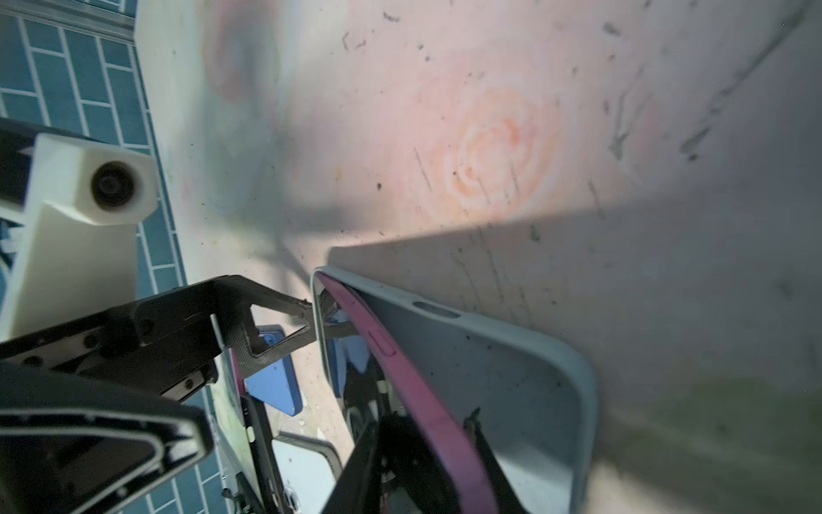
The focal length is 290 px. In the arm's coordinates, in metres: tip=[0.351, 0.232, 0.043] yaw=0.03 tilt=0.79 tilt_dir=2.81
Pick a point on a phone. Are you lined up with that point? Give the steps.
Phone: at (415, 457)
Where the gripper would land if lowered straight down: (466, 392)
Gap right in the image: about 0.014 m, after correcting for the viewing angle (in raw pixels, the point is left of the landing spot)
Gap up in the image: about 0.012 m, after correcting for the viewing angle (in raw pixels, the point is below the landing spot)
Image right, in the arm's axes = (cos(yaw), sin(yaw)) = (cos(0.03), sin(0.03)) = (1.000, 0.030)
Image up, in the arm's axes = (-sin(yaw), cos(yaw)) = (-0.030, 1.000)
Move = gap right * image right + gap up * image up = 0.014 * (1.000, 0.030) + 0.012 * (-0.030, 1.000) = (0.014, 0.012) m
New position = tip + move = (0.351, 0.232) + (0.014, 0.012) = (0.365, 0.244) m
Length of the move = sqrt(0.014^2 + 0.012^2) = 0.018 m
Lined up (within 0.02 m)? 0.018 < 0.02, so yes
